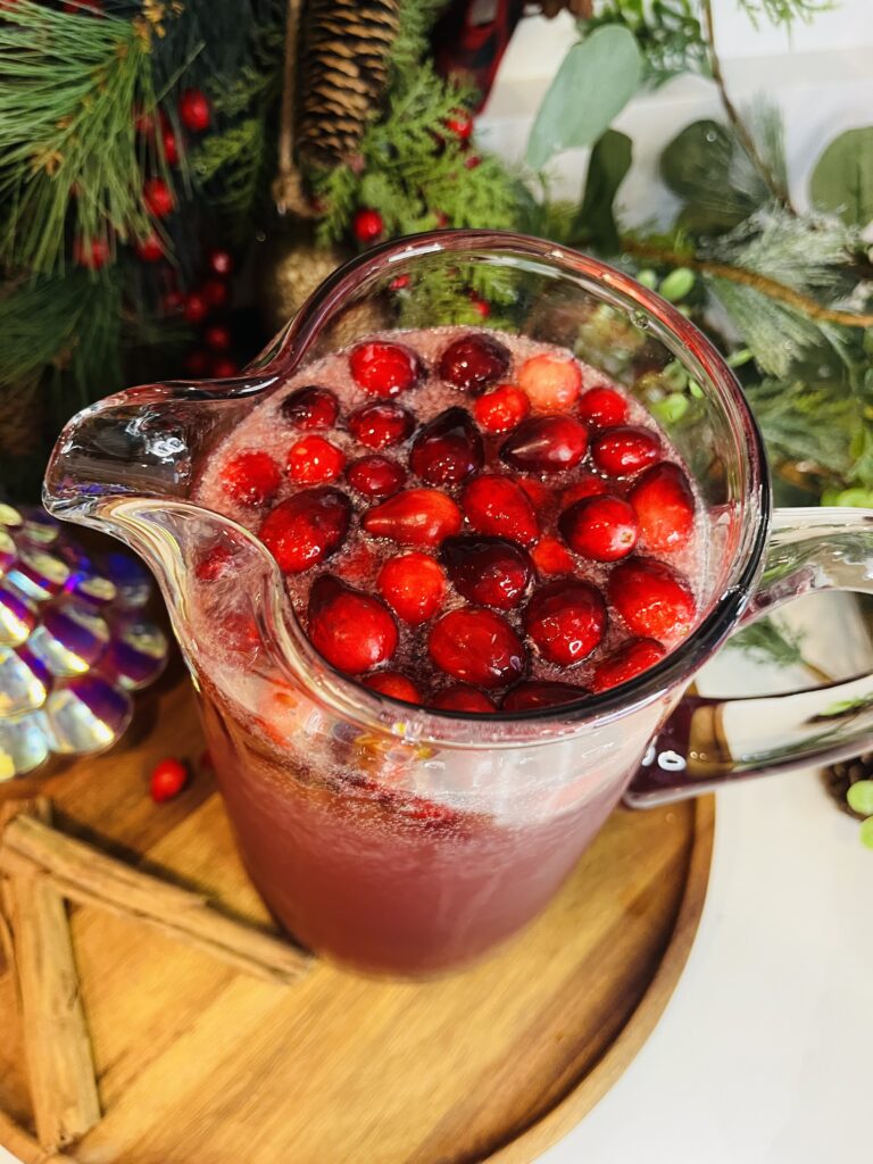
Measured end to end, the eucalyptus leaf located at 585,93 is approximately 2 in.
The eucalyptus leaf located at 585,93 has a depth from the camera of 18 in.
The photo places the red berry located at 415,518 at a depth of 14 in.
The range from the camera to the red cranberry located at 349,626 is 13 in.
